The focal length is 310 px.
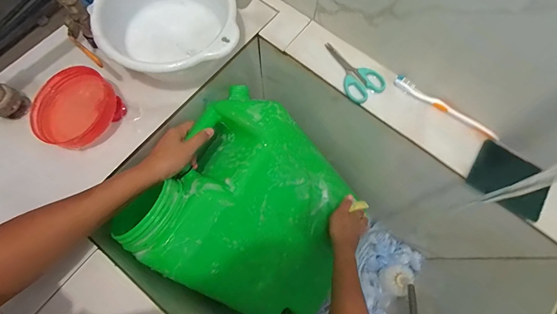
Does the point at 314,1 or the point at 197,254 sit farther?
the point at 314,1

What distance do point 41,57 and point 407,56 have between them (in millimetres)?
601

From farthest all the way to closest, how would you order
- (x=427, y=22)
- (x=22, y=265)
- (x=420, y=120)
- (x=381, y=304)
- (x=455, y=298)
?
(x=381, y=304), (x=455, y=298), (x=420, y=120), (x=427, y=22), (x=22, y=265)

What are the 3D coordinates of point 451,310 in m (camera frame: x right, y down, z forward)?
(0.330, 0.293, 0.595)

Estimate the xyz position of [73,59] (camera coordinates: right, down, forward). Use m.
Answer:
(-0.347, -0.164, 0.515)

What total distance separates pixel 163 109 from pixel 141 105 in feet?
0.115

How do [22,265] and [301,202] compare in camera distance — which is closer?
[22,265]

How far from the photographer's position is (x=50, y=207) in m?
0.361

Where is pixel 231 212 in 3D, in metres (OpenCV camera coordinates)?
(-0.070, 0.083, 0.457)

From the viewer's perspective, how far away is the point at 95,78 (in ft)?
1.584

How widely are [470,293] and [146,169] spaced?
1.989 feet

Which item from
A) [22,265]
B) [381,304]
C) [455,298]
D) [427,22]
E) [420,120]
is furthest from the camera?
[381,304]

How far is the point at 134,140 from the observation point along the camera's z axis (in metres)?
0.460

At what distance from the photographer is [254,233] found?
481 mm

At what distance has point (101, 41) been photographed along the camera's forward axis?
1.428ft

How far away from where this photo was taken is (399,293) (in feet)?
2.435

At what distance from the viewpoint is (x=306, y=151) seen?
537mm

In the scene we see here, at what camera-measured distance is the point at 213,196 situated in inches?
17.55

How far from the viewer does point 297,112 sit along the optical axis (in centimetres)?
67.3

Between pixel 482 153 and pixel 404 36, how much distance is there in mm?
218

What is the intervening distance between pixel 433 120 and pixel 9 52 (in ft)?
2.267

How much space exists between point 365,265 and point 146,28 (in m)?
0.722

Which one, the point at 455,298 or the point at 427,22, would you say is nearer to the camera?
the point at 427,22
